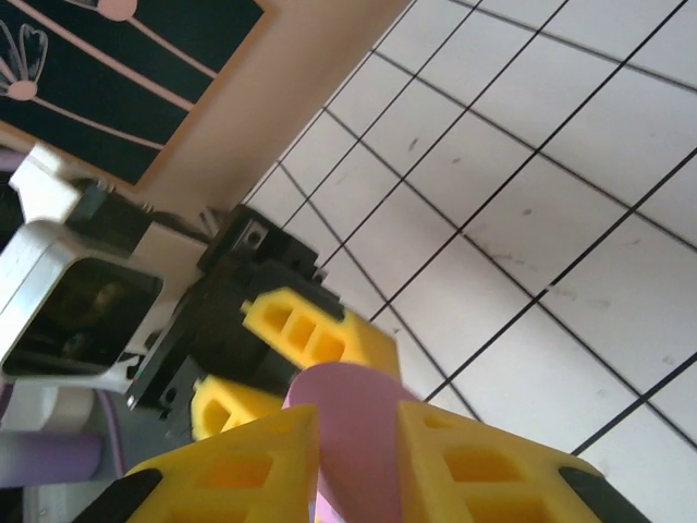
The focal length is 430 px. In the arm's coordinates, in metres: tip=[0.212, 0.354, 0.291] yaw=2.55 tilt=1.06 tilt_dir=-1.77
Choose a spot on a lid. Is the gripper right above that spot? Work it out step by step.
Lid: pixel (354, 420)
Spot straight below the gripper: (361, 425)
Gap right in the image ≈ -0.004 m
Gap up in the image ≈ 0.002 m
Image right, in the arm's axes = (cos(yaw), sin(yaw)) = (cos(2.55), sin(2.55)) = (-0.830, 0.558)
Image up, in the arm's axes = (-sin(yaw), cos(yaw)) = (-0.558, -0.830)
Move = gap right × image right + gap up × image up = -0.004 × (-0.830, 0.558) + 0.002 × (-0.558, -0.830) = (0.002, -0.004) m
Goal = tip + move = (0.212, 0.354) + (0.002, -0.004) = (0.214, 0.350) m
Distance to move = √(0.002² + (-0.004)²) = 0.004 m
Lined up (within 0.02 m)? 0.004 < 0.02, so yes
